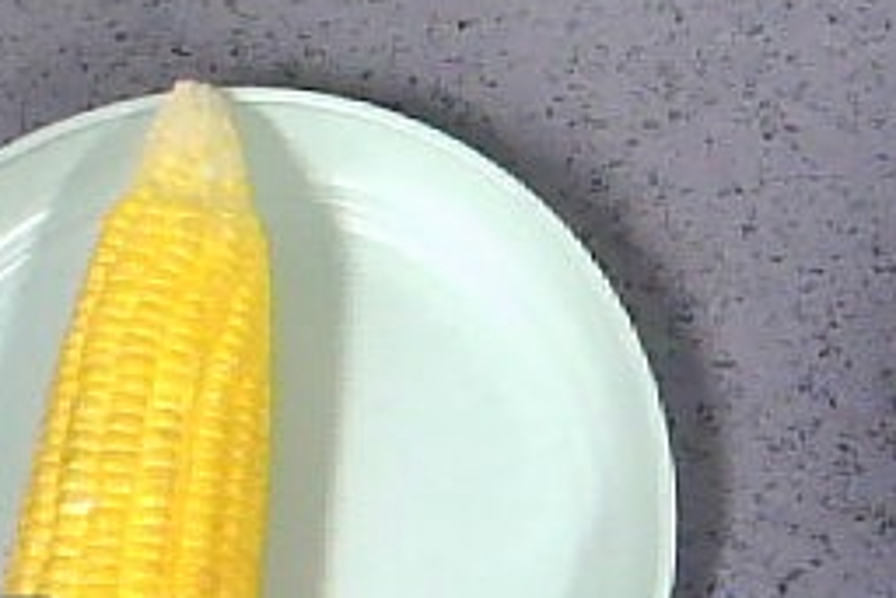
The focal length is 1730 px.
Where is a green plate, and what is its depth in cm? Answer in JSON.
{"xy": [470, 578], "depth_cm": 36.0}
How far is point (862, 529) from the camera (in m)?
0.364
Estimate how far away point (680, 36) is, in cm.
41.3
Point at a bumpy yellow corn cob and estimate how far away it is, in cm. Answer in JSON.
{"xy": [141, 508], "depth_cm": 32.7}
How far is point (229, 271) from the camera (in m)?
0.351
